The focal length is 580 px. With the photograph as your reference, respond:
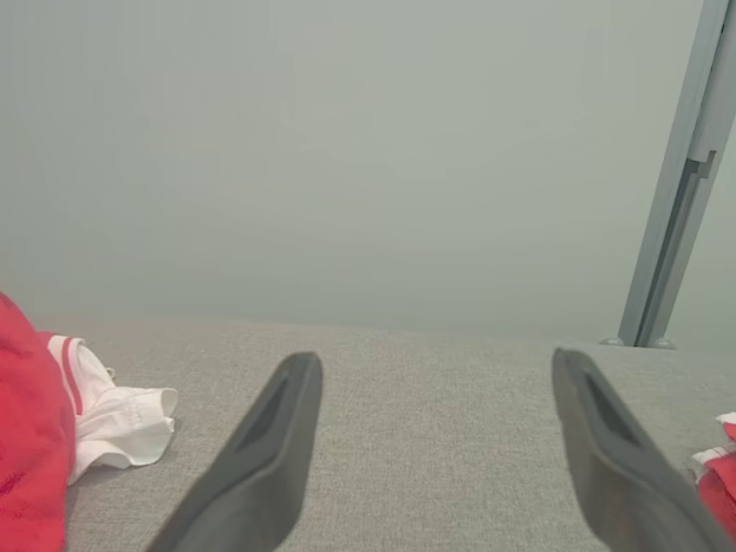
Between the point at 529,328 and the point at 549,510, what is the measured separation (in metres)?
0.499

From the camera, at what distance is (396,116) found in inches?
26.46

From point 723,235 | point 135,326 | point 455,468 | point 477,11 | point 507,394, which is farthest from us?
point 723,235

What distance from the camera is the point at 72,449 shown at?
0.285 m

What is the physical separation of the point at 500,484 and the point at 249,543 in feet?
0.801

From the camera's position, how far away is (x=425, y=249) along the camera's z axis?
28.56 inches

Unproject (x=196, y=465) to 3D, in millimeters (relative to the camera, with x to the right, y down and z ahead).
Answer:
(-87, 98, 304)

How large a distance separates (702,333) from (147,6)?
30.82 inches

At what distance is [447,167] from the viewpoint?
2.257 feet

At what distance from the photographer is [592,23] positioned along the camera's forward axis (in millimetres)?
624

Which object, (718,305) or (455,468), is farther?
(718,305)

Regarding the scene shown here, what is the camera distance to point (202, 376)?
0.391 metres

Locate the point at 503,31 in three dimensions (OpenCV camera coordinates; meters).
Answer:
(0.148, -0.264, 0.634)

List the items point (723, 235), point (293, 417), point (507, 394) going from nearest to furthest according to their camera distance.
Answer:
point (293, 417)
point (507, 394)
point (723, 235)

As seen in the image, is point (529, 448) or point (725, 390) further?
point (725, 390)

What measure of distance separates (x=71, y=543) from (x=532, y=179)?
1.926 feet

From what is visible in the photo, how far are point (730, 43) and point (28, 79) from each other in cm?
77.3

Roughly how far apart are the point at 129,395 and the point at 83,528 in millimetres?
71

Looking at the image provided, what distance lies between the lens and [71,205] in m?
0.729

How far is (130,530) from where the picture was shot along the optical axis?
0.263 m

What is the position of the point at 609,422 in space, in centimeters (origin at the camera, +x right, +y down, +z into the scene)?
(3.6, 2.2, 8.2)

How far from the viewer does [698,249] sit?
0.710m
